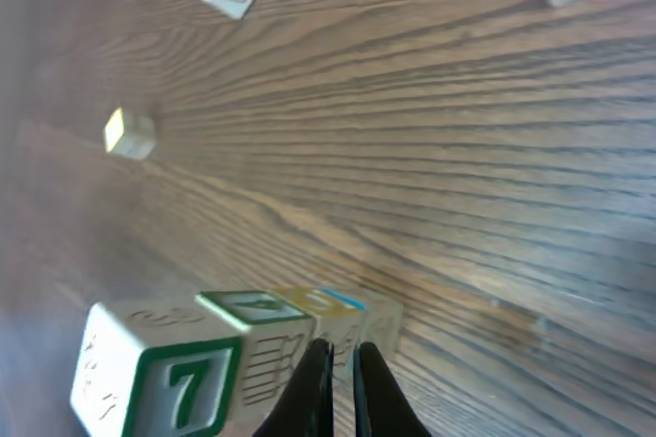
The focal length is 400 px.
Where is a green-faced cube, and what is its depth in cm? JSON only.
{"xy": [159, 357], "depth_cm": 9.1}
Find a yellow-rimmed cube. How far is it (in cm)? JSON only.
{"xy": [130, 129], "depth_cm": 33.7}
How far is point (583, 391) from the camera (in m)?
0.137
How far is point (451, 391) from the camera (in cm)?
16.5
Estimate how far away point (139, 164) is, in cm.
37.3
